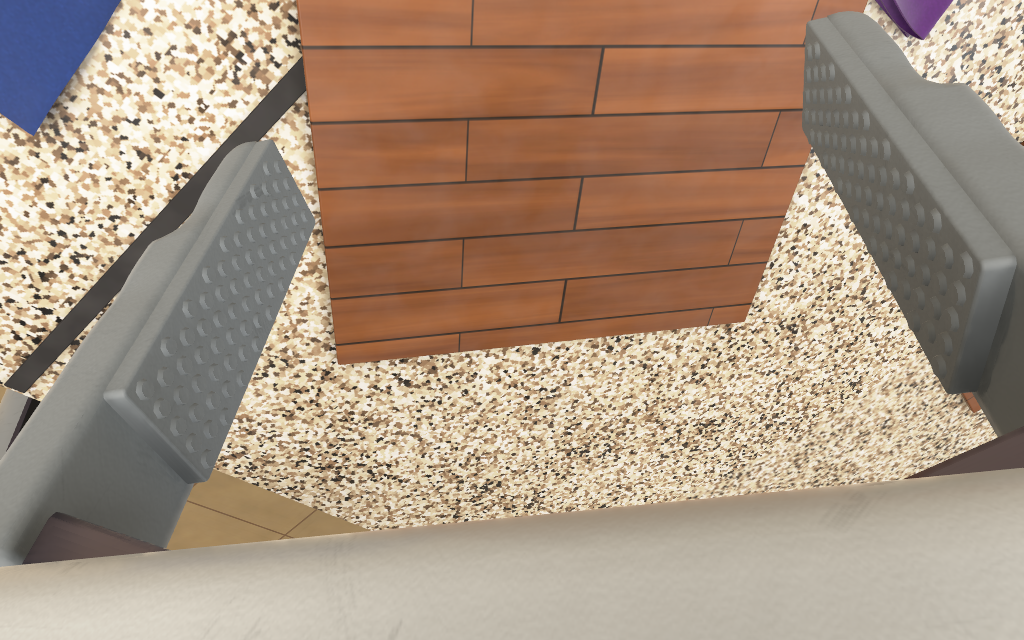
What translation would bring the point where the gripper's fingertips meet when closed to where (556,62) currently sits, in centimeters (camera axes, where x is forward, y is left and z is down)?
(33.6, -2.7, -13.9)

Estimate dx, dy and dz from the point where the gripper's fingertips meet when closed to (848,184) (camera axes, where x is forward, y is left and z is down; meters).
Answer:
(-0.028, -0.051, 0.016)

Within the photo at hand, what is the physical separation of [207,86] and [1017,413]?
0.474m

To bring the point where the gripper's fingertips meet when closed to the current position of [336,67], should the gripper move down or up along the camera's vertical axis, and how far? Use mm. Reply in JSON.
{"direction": "up", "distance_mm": 124}

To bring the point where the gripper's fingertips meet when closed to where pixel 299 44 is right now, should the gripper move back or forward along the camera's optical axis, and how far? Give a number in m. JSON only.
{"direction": "forward", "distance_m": 0.302}

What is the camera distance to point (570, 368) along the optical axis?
696mm

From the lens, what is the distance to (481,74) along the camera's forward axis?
1.543 ft

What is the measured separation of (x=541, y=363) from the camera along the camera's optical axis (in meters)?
0.682

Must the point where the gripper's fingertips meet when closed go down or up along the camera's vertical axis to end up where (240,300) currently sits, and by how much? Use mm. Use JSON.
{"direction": "down", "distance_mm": 34}

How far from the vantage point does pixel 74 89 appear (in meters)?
0.429

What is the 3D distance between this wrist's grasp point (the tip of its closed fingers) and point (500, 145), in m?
0.378

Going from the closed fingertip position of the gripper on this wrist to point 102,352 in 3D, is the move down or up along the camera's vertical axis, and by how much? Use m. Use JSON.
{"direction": "down", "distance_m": 0.042}

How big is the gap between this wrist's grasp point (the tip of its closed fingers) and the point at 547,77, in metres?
0.366

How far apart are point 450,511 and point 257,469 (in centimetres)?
22.8

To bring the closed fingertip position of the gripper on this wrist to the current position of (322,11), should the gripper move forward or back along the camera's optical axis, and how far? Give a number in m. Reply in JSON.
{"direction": "forward", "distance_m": 0.280}

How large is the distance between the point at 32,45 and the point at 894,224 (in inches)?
18.73

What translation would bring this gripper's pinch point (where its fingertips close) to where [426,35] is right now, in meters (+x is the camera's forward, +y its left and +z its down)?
(0.304, 0.059, -0.145)

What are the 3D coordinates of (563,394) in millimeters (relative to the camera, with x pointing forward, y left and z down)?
(719, -53, 77)

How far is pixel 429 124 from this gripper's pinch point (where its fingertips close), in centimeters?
36.2

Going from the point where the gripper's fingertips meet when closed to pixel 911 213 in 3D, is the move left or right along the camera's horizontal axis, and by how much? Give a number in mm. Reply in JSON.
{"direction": "right", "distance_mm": 47}
